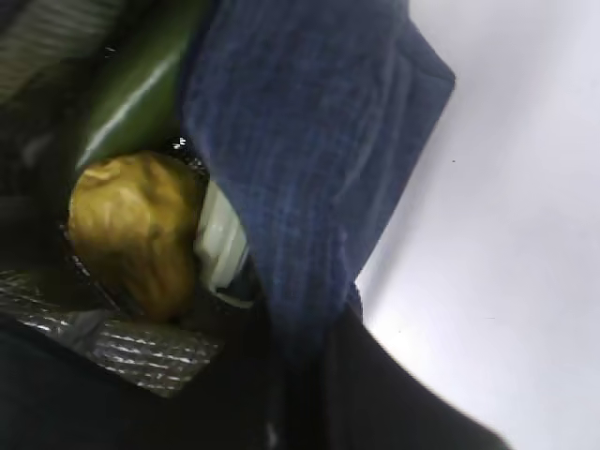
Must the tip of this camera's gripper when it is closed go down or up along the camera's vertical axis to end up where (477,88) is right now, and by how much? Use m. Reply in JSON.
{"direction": "up", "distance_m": 0.093}

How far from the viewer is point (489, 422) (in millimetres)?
250

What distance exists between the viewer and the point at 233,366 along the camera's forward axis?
77 mm

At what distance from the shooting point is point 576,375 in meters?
0.244

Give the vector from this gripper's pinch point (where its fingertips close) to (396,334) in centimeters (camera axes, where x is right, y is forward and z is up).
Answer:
(5.4, 14.0, -4.6)

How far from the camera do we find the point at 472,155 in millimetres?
259

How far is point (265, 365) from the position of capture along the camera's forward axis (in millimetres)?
77

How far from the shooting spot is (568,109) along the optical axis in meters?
0.252

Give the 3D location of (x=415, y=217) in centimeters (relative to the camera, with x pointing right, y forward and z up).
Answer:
(6.5, 26.3, -0.5)

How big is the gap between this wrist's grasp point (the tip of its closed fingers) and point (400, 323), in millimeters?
157

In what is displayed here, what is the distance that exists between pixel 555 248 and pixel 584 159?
50 millimetres

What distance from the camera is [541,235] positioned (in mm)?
251

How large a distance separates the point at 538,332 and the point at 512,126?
11.3 centimetres

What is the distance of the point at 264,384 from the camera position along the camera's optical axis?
71 mm

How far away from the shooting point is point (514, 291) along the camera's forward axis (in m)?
0.252

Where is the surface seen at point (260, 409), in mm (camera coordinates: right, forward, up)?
(-6, 64, -28)

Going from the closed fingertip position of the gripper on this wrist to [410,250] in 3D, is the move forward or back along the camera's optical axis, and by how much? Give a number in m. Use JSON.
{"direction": "forward", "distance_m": 0.142}

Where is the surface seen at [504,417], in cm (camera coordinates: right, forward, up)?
(10.9, 24.9, -11.2)

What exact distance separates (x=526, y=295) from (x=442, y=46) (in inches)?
5.78

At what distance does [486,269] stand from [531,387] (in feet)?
0.216

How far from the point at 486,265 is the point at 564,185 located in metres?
0.060

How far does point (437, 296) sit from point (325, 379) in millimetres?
200
